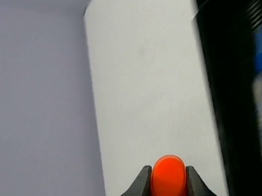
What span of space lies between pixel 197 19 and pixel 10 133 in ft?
1.978

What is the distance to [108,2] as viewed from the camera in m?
0.700

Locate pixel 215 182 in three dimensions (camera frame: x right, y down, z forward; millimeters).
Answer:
(108, 108, 358)

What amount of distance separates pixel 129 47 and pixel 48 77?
0.335m

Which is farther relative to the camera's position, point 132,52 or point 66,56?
point 66,56

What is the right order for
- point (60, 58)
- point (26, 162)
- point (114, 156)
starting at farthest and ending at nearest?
point (60, 58)
point (26, 162)
point (114, 156)

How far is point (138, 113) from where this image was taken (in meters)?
0.568

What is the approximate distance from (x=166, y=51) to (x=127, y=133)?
0.698 ft

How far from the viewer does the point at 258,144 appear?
0.291 m

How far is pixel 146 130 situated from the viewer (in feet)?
1.755

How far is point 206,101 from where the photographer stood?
0.377m

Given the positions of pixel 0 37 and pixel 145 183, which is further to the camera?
pixel 0 37

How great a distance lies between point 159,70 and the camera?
48.9cm

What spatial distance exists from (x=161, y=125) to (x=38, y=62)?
1.597 ft

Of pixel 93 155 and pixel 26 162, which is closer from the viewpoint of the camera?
pixel 26 162

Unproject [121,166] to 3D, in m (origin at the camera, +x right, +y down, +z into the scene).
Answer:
(-0.022, 0.154, 0.651)

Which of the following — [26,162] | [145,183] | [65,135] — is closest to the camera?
[145,183]

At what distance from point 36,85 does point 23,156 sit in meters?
0.191

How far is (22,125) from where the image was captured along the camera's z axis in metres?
0.780

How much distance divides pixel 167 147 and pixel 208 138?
105 millimetres

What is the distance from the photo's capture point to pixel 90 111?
33.84 inches

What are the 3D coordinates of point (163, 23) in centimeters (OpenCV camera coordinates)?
(5.3, -11.8, 47.8)

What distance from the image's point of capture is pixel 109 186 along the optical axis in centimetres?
72.8
